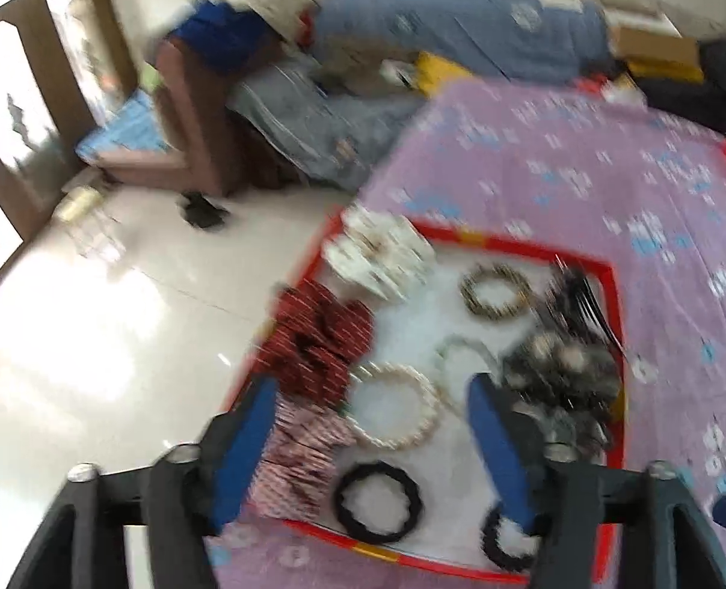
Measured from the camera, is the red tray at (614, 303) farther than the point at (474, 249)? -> No
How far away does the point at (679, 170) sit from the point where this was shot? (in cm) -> About 39.7 cm.
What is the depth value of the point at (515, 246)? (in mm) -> Roughly 310 mm.
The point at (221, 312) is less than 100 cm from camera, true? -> No
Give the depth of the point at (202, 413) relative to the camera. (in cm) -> About 113.2 cm from the camera.
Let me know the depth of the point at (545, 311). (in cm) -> Somewhere near 26.3 cm.
